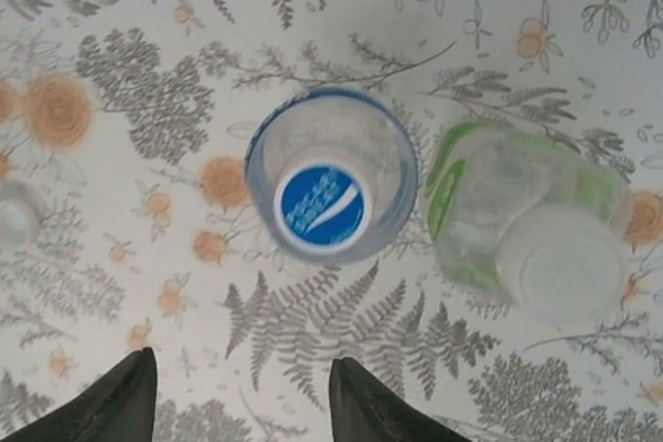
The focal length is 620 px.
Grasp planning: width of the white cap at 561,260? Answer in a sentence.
From the image, the width of the white cap at 561,260 is estimated at 0.035 meters.

